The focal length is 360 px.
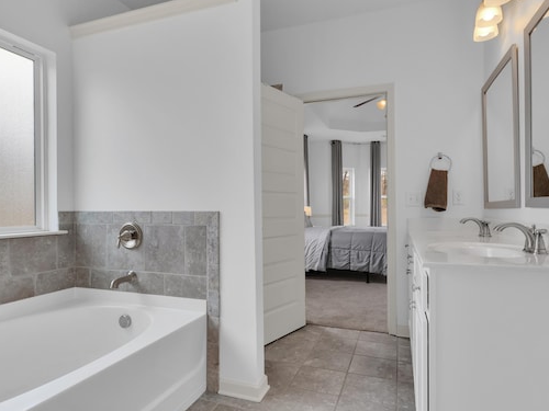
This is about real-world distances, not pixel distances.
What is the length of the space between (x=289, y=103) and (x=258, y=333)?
6.21 feet

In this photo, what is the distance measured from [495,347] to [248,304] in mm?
1234

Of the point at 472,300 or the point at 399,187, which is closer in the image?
the point at 472,300

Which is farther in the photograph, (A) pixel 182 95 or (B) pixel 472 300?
(A) pixel 182 95

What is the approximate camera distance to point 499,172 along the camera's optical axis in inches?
94.0

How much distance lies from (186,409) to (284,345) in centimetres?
104

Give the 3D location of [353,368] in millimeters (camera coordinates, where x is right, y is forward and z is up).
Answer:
(514, 2311, -1074)

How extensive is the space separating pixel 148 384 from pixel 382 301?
2.91 metres

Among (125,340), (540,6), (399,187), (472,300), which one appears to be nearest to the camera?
(472,300)

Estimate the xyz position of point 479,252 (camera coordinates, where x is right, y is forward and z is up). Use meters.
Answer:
(1.01, 1.76, -0.23)

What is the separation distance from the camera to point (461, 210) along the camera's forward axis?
2.85 m

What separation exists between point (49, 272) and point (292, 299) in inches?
71.6

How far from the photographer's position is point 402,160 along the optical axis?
9.69ft

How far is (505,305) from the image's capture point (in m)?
1.13

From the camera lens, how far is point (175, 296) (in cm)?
216

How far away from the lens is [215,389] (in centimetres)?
204

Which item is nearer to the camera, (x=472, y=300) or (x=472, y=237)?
(x=472, y=300)

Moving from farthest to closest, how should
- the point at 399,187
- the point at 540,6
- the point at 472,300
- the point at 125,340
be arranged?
the point at 399,187
the point at 125,340
the point at 540,6
the point at 472,300

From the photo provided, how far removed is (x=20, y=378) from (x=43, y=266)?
0.67 m

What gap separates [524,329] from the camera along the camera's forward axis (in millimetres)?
1121

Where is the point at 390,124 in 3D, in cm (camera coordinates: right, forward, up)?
(97, 300, 68)

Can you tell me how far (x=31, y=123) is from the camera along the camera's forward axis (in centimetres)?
230

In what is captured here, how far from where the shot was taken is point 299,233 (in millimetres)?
3127
